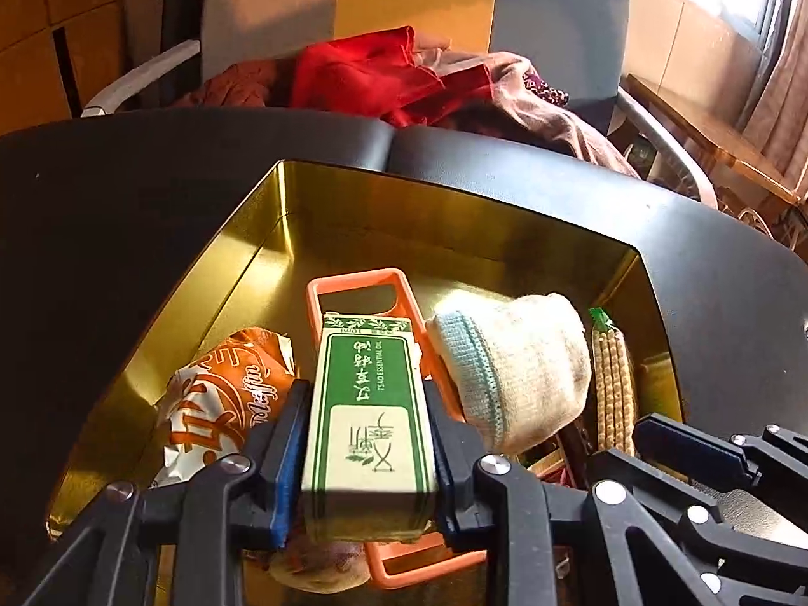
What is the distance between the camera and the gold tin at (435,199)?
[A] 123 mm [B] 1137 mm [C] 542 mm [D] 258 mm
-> [D]
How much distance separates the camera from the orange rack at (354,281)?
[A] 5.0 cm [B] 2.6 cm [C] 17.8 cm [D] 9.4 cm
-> [C]
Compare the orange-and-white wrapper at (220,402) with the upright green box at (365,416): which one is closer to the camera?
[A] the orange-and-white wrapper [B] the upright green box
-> [B]
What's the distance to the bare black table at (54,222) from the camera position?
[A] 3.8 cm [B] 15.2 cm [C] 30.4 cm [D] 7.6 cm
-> [C]
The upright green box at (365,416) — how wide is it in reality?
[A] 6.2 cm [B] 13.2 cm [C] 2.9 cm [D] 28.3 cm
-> [C]
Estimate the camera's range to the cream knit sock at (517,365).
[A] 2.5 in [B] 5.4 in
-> [B]
